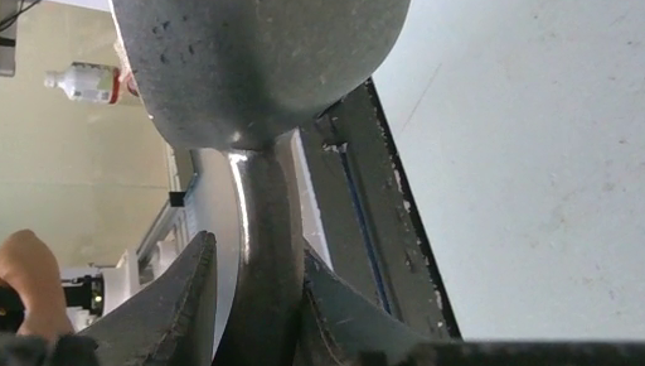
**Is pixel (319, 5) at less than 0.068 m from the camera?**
no

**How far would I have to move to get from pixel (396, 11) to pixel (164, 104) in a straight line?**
0.048 m

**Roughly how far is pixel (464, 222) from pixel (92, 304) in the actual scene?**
0.912 m

